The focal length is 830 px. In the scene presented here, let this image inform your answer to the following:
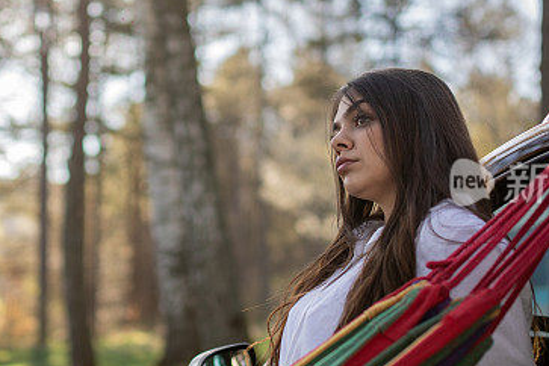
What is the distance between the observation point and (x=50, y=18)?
21.0m

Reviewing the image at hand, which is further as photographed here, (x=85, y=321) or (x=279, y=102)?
(x=279, y=102)

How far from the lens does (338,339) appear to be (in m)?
1.85

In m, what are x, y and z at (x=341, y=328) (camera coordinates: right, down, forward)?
(0.16, 0.36, 2.06)

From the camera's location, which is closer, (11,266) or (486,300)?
(486,300)

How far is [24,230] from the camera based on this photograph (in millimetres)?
46071

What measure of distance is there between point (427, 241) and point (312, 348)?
1.33 feet

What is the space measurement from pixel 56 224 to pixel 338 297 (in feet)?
130

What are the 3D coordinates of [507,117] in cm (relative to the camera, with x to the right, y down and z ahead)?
(683, -195, 2542)

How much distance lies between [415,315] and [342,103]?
2.72 ft

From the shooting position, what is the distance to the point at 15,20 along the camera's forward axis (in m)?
21.0

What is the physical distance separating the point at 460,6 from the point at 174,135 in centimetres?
1638

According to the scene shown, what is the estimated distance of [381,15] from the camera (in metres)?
24.4

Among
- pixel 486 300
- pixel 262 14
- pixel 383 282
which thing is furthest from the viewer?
pixel 262 14

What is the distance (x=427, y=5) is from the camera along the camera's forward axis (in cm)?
2469

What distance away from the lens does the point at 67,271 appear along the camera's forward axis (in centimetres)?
1389

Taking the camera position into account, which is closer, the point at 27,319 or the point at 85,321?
the point at 85,321

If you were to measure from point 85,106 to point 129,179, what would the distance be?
18060 mm

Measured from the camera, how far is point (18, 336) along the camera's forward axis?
3751cm

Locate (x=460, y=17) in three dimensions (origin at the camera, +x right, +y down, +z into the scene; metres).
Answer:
(5.28, -4.76, 24.45)

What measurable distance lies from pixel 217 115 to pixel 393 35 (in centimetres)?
828

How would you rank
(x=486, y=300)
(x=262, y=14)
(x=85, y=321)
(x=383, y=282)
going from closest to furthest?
(x=486, y=300), (x=383, y=282), (x=85, y=321), (x=262, y=14)

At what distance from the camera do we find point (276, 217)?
4077 cm
